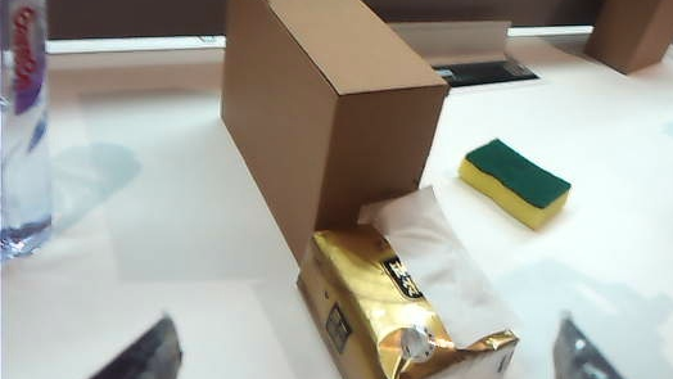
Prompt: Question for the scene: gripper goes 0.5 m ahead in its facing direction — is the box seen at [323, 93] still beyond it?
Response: Nope.

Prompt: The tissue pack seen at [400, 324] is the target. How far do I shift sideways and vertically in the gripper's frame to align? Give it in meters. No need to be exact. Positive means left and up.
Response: [+0.01, -0.22]

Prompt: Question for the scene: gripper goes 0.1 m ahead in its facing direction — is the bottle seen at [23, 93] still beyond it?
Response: Yep.

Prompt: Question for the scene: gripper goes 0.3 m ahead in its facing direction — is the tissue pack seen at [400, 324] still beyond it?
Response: Nope.

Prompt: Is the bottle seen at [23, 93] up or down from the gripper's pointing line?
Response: down

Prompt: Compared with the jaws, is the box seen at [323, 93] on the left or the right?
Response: left

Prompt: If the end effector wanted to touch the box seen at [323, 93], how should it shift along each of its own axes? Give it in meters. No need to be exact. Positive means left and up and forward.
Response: [+0.06, -0.10, +0.29]

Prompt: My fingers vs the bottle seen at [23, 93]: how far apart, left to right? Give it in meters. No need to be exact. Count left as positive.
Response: +0.23

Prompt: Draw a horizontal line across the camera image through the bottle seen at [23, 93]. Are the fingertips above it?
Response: Nope.

